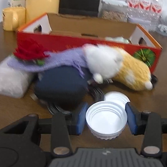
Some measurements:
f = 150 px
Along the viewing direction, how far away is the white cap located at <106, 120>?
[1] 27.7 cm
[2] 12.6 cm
[2] 12.6 cm
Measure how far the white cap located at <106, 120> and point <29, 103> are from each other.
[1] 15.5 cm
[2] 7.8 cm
[1] 15.5 cm
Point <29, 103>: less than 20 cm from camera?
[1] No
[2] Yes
[1] No
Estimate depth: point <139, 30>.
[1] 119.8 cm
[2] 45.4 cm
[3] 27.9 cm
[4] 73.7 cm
[2] 45.4 cm
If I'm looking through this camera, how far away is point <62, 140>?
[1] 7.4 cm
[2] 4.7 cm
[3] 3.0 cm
[1] 7.4 cm
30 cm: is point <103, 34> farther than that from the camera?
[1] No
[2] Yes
[2] Yes
